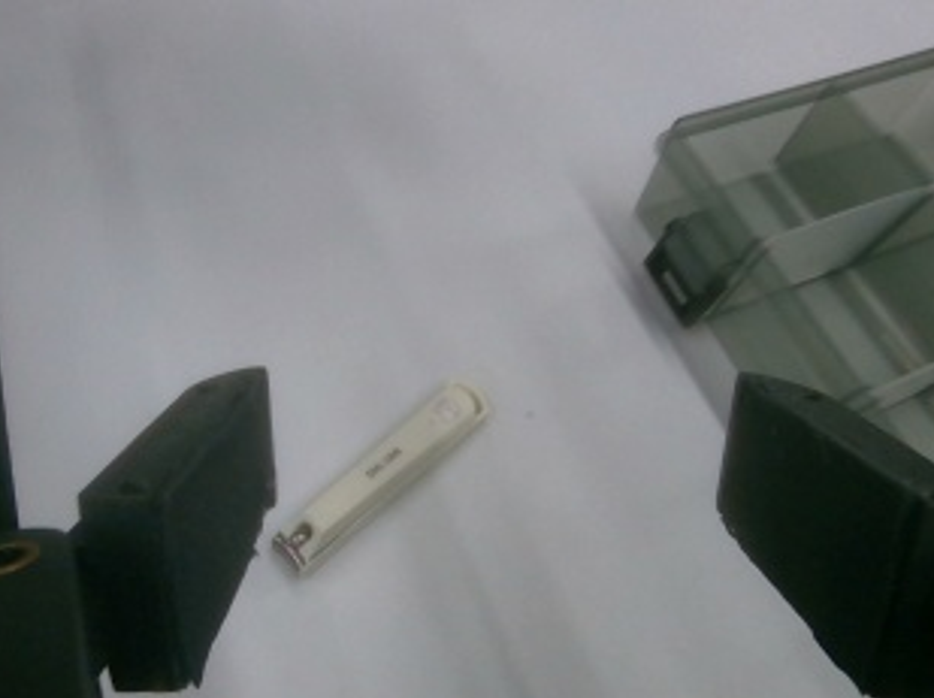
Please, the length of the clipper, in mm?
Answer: 71 mm
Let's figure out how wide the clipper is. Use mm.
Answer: 14 mm
